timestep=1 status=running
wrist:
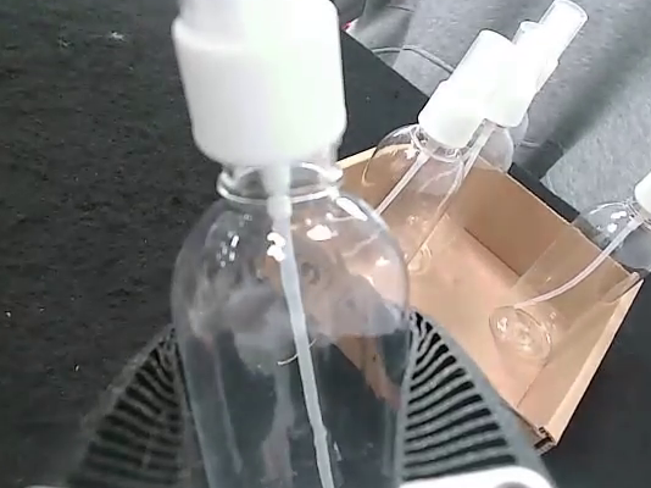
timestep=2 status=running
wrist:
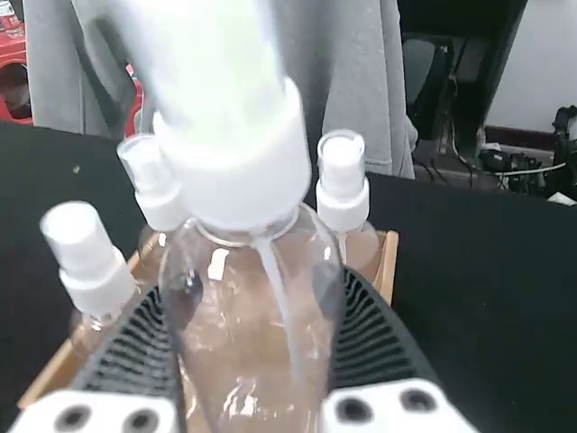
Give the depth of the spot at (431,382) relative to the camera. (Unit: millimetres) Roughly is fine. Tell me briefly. Roughly 83 mm.
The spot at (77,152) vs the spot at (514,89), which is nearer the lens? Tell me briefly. The spot at (77,152) is nearer.
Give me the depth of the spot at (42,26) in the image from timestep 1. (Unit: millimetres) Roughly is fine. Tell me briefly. That's 363 mm.
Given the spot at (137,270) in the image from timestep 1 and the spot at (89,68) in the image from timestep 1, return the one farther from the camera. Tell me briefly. The more distant is the spot at (89,68) in the image from timestep 1.
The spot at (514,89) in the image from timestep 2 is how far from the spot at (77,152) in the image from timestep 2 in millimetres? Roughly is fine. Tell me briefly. 1407 mm or so.
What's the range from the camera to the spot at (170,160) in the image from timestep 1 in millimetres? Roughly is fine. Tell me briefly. I'd say 318 mm.
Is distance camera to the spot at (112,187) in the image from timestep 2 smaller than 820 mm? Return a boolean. true
